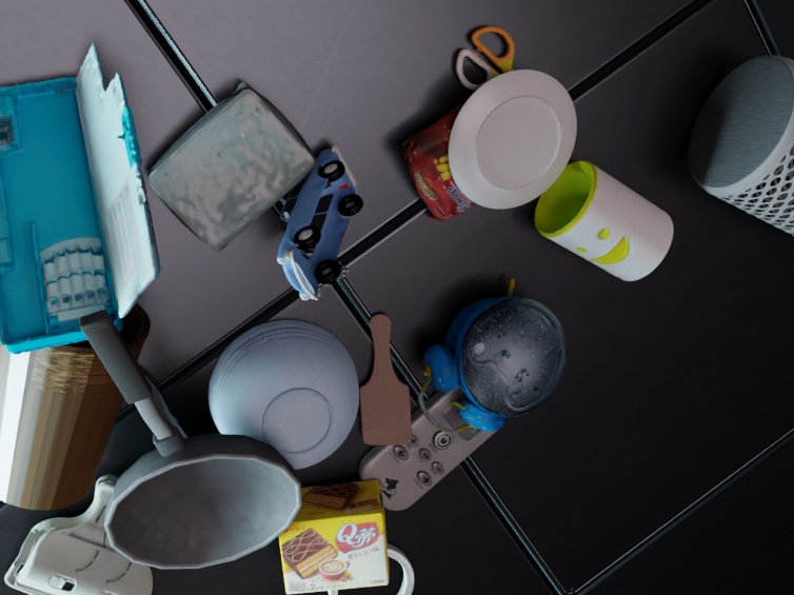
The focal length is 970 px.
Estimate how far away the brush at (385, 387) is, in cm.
96.8
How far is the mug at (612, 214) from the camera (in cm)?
94.1
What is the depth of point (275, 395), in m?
0.88
